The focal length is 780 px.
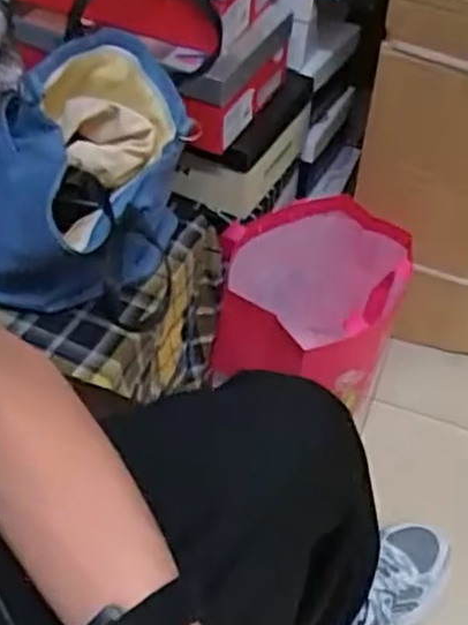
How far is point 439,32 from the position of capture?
2.923 feet

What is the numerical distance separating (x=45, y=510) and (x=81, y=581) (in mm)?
37

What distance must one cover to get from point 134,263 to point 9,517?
0.47 metres

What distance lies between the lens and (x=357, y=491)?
0.50 m

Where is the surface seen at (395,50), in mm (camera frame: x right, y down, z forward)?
(200, -323, 934)

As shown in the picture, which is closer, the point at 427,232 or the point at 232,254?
the point at 232,254

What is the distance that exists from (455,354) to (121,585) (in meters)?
0.97

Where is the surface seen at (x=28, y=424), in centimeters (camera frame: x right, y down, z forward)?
(-10.0, 5.4, 38.6)

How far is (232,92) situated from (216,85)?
21mm

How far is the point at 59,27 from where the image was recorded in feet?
3.27

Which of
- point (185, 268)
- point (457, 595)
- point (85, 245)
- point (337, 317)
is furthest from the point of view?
point (337, 317)

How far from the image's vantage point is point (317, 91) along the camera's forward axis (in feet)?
3.89

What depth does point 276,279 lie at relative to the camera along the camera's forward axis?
1093mm

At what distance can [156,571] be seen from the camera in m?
0.37

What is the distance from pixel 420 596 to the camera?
92.1 centimetres

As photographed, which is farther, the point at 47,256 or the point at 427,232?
the point at 427,232

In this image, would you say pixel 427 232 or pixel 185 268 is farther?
pixel 427 232

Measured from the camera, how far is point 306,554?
513 millimetres

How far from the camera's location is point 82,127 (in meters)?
0.82

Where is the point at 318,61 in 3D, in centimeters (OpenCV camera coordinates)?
(12.9, -38.1, 115.7)

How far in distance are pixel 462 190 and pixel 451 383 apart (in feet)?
1.07

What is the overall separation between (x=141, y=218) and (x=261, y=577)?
345mm

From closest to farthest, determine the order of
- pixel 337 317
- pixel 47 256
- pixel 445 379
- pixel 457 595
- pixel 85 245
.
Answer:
pixel 85 245 → pixel 47 256 → pixel 457 595 → pixel 337 317 → pixel 445 379
